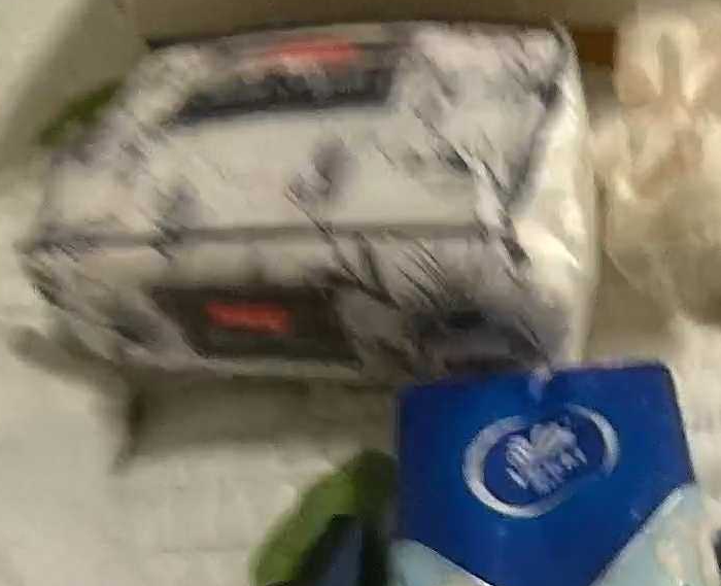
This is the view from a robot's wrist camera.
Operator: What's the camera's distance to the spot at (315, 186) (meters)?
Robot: I'd estimate 0.111m.
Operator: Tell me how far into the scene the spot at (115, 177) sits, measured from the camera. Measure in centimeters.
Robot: 12.8cm, roughly.
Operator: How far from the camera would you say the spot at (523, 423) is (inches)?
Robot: Maybe 4.0in.
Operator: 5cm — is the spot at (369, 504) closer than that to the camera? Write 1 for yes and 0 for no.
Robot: 0
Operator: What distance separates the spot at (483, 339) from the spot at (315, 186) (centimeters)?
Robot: 4.0cm or so.
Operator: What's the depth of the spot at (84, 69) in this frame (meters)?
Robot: The spot at (84, 69) sits about 0.246m away.
